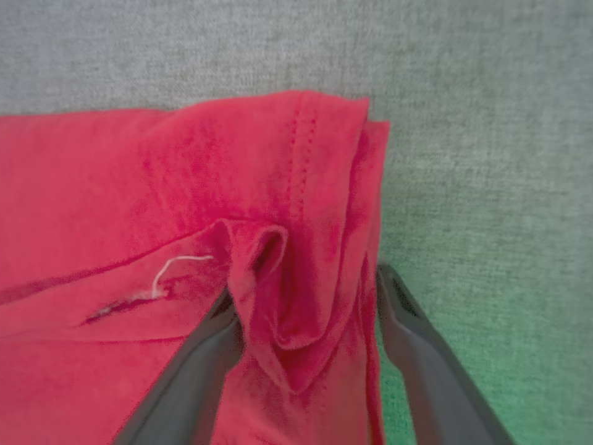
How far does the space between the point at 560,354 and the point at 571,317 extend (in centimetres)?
1.0

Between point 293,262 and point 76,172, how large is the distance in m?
0.086

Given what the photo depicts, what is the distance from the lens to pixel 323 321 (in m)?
0.090

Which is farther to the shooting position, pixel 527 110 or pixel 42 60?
pixel 42 60

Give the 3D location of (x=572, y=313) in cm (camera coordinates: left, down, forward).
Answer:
(-7.4, 2.4, 7.7)

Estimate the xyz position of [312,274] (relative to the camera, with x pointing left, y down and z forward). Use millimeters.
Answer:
(-5, 15, 91)

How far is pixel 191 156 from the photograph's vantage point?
0.099 metres

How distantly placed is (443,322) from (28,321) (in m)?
0.151

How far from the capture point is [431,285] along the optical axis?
0.086 metres

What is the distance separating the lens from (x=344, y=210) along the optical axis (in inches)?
3.45

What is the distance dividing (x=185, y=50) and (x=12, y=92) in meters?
0.083

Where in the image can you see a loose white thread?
(188, 257)

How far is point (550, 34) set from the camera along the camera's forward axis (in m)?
0.077

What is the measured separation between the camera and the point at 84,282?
0.114 metres

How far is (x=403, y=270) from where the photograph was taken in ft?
0.289

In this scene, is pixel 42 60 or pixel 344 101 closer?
pixel 344 101

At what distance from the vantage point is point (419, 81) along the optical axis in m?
0.086

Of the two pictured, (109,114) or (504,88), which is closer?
(504,88)
